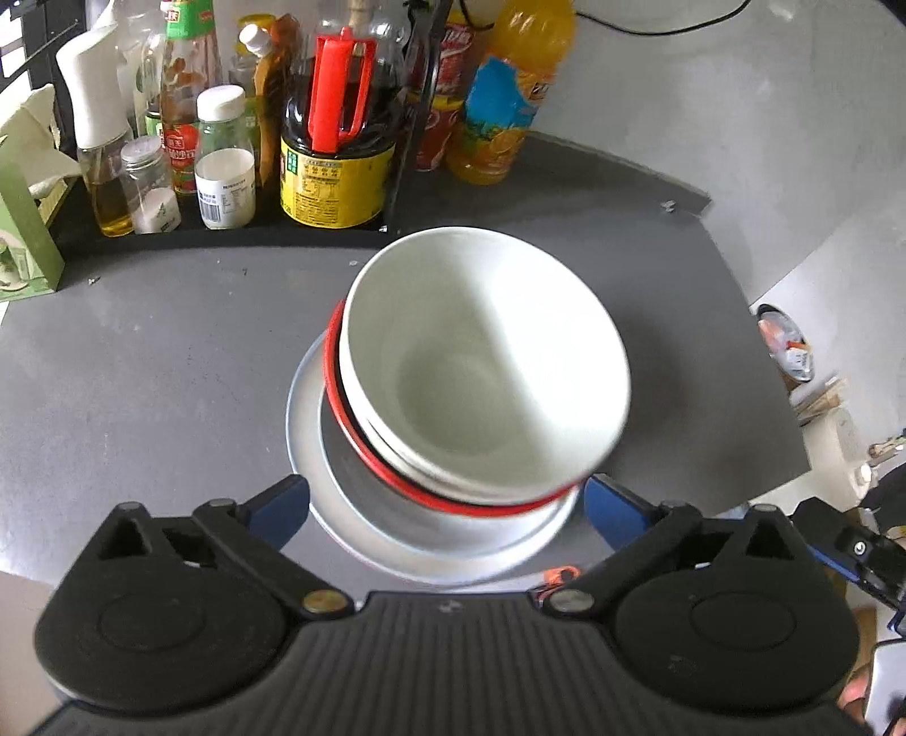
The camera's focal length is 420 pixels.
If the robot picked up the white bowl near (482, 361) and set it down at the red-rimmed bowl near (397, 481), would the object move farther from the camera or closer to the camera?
Closer
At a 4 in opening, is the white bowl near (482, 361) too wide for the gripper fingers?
Yes
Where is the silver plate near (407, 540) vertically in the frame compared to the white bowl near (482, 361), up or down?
Down
